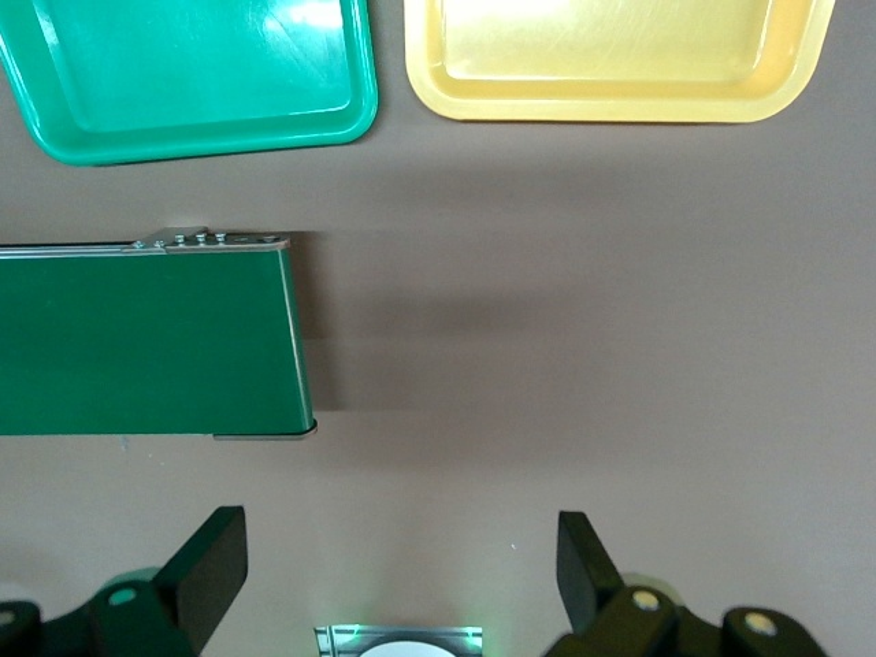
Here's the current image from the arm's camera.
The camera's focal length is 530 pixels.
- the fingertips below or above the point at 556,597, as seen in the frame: above
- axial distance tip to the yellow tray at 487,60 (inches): 9.0
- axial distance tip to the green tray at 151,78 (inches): 9.6
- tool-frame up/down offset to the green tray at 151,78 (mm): 216 up
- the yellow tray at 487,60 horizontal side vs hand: right
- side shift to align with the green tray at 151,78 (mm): 197 left
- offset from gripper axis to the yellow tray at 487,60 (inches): 1.8 right and 8.8 up
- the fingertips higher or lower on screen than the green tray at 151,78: lower
